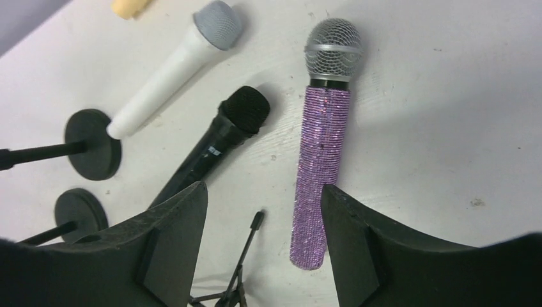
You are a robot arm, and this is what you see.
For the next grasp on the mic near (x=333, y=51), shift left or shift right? Looks like right.
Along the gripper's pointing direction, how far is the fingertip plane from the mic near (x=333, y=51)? Close to 12.8 centimetres.
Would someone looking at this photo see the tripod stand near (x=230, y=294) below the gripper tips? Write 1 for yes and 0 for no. 1.
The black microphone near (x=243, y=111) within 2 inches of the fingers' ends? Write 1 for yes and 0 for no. 0
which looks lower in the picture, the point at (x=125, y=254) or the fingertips In the picture, the point at (x=125, y=254) appears lower than the fingertips.
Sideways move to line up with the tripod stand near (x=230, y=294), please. About 4.5 centimetres to the left.
